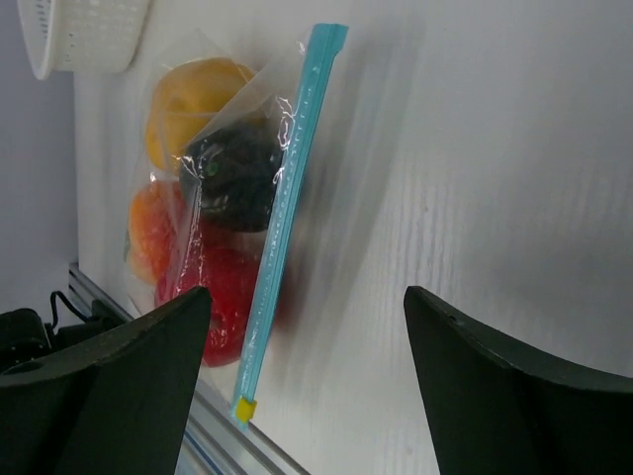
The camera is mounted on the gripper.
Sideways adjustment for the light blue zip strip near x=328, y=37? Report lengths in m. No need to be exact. Close to 0.01 m right.
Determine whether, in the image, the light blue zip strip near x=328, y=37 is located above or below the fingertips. In the image, the light blue zip strip near x=328, y=37 is above the fingertips.
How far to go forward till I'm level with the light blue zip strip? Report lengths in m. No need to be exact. That'd be 0.09 m.
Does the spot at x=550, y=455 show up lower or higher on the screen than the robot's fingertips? In the photo, the spot at x=550, y=455 appears lower than the robot's fingertips.
